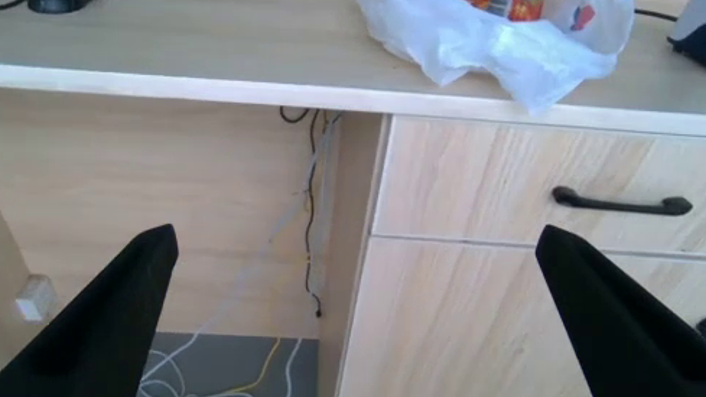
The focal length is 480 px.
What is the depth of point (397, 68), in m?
0.424
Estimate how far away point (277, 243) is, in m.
1.141
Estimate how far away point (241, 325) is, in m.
1.357
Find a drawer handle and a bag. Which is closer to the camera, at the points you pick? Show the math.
Drawer handle: at (674, 207), depth ≈ 45.3 cm
Bag: at (546, 54), depth ≈ 36.7 cm
Compare the depths: 36.7 < 45.3
Closer to the camera: bag
